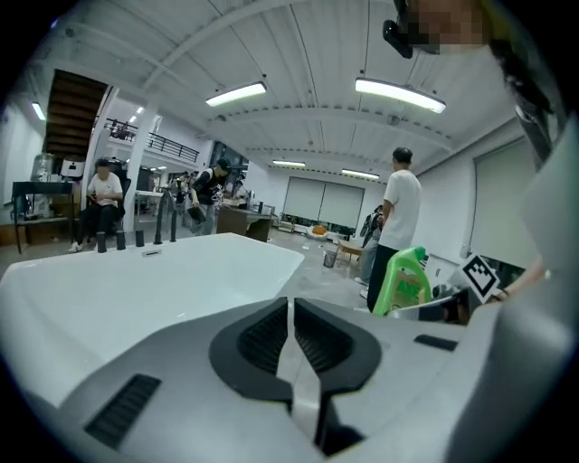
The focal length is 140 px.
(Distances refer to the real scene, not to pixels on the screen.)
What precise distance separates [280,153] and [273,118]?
2.062 metres

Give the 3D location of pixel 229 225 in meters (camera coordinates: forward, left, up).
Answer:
(1.747, 0.790, 0.072)

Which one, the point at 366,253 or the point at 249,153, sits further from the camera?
the point at 249,153

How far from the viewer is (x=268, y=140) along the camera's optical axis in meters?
3.756

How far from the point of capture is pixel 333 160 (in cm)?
385.3

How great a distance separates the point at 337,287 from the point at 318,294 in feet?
1.378

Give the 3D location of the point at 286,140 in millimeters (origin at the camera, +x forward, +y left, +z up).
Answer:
(3599, 62, 2662)

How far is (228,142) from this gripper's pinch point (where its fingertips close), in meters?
5.022

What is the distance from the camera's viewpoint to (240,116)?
251.4 cm

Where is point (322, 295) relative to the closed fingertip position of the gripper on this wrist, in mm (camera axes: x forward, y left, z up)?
(1422, -401, -721)

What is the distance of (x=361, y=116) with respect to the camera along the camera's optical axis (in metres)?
1.807

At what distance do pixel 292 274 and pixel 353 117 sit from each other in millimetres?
2749

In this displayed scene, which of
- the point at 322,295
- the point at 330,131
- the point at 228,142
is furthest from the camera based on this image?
the point at 228,142

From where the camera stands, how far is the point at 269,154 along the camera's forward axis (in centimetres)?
447.4

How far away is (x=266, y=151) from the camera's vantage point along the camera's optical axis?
448.7 centimetres

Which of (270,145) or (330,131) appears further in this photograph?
(270,145)

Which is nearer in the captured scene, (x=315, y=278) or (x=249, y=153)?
(x=315, y=278)

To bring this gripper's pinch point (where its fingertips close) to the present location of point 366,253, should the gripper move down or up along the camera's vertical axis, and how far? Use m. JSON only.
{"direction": "down", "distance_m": 0.300}

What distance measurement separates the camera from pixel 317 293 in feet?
5.113

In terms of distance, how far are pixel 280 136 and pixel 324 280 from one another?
3778 millimetres

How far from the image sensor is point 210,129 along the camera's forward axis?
117.31 inches

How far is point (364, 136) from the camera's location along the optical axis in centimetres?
251.4

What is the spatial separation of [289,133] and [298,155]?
105.5cm

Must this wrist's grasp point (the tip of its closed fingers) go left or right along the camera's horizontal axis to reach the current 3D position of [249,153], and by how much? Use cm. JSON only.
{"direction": "left", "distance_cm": 146.1}

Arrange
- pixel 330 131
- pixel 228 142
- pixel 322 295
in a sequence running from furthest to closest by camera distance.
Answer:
pixel 228 142 → pixel 330 131 → pixel 322 295

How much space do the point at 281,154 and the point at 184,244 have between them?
4573 mm

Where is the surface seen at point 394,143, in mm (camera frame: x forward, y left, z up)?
(2336, -2426, 2004)
